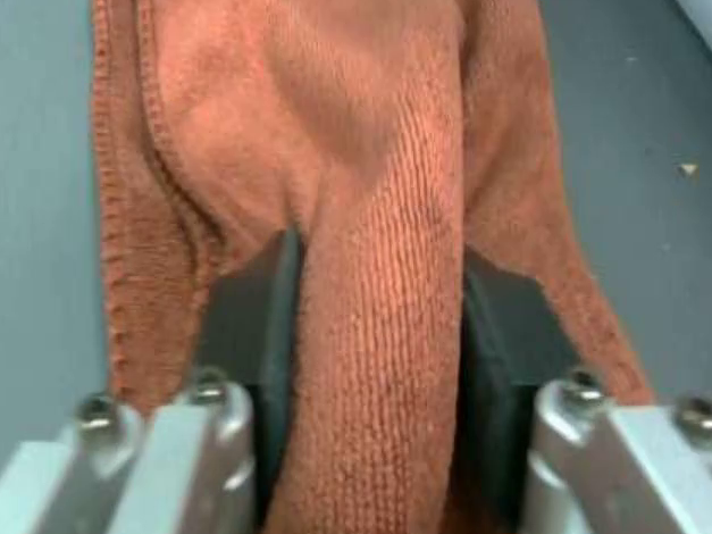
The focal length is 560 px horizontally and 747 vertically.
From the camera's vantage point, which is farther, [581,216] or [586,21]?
[586,21]

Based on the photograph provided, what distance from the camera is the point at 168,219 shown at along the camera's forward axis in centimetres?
12.8

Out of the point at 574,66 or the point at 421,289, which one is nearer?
the point at 421,289

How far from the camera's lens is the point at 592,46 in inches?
6.90

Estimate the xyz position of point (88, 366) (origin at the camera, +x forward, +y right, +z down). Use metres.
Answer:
(0.112, -0.057, 0.016)

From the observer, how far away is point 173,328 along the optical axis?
0.115m

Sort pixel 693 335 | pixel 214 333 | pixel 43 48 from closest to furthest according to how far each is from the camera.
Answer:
pixel 214 333 → pixel 693 335 → pixel 43 48

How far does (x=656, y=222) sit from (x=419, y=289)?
0.077 metres

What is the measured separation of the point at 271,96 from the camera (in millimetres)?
142

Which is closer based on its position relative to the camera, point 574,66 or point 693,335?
point 693,335

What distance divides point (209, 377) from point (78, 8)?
141 millimetres

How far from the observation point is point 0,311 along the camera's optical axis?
0.122m

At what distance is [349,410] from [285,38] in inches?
3.43

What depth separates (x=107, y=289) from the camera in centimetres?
11.5

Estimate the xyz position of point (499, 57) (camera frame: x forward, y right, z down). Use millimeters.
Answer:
(144, 37, -41)

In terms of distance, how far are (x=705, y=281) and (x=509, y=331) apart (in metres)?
0.067

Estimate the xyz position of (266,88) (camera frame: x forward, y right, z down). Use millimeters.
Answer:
(143, -24, -35)

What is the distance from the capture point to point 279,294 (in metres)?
0.102

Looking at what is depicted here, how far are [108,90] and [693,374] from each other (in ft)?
0.489

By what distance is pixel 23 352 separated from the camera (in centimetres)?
11.8

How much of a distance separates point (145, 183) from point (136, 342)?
34 millimetres

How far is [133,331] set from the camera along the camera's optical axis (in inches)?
4.42

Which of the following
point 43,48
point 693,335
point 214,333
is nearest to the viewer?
point 214,333
